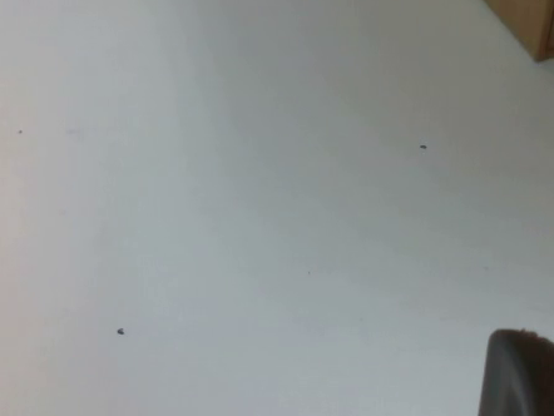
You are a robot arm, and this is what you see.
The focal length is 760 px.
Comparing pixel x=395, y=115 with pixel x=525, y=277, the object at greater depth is pixel x=395, y=115.
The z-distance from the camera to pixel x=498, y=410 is 0.11 meters.
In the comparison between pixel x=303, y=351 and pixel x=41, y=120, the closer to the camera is pixel x=303, y=351.
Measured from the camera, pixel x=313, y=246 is 0.27 meters away.
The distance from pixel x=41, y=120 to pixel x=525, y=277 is 0.21 meters.
